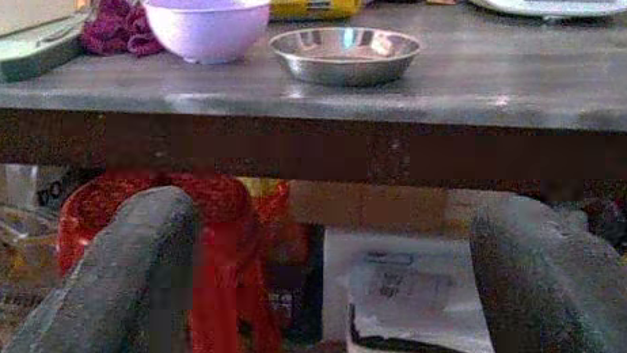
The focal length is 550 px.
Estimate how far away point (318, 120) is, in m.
0.497
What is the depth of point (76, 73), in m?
0.582
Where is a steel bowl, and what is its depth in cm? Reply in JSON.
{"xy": [341, 48], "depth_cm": 60.1}
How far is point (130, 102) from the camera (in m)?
0.518
